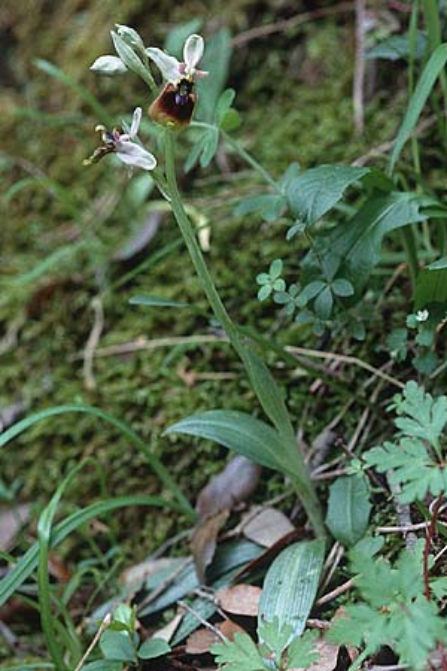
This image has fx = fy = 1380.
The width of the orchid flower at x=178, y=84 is 18 millimeters.
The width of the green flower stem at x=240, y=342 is 5 millimeters.
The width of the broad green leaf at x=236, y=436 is 13 millimeters.
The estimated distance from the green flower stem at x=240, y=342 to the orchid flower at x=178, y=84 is 89 millimeters.
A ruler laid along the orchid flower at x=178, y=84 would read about 29 millimeters.
